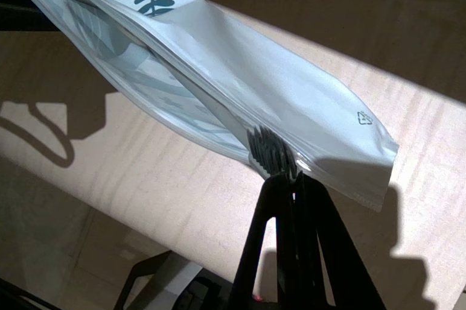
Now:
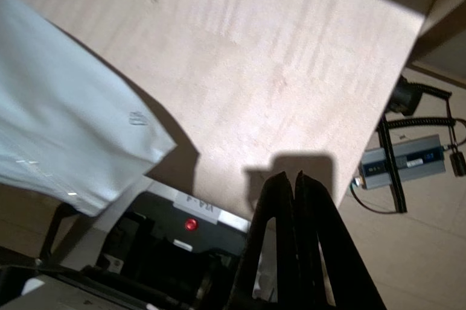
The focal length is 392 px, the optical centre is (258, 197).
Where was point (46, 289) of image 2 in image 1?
out of view
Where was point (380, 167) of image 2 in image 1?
hidden
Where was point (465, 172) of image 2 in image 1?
out of view
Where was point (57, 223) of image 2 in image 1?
[131, 282]
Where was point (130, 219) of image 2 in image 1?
[200, 283]
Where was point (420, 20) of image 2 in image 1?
out of view
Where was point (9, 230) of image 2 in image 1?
[88, 280]
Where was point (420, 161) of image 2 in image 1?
out of view
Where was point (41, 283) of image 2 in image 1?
out of view
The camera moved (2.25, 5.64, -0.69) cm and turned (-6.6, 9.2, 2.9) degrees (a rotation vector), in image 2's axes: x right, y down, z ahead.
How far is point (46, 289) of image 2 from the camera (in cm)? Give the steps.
In image 1: out of view, so can't triangulate
Depth by eye: about 43.0 cm
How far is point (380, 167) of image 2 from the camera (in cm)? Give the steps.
In image 1: hidden, so can't triangulate
Depth by eye: about 107.8 cm
